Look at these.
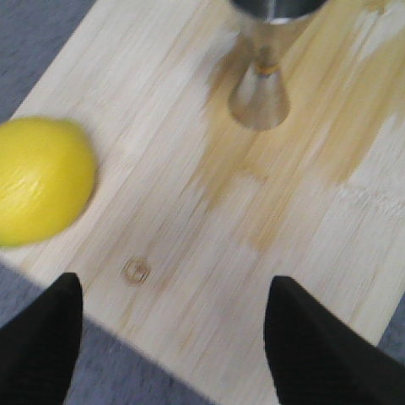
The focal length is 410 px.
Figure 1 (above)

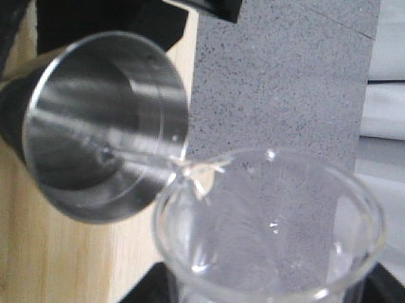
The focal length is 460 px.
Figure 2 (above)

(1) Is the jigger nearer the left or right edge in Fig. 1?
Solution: Right
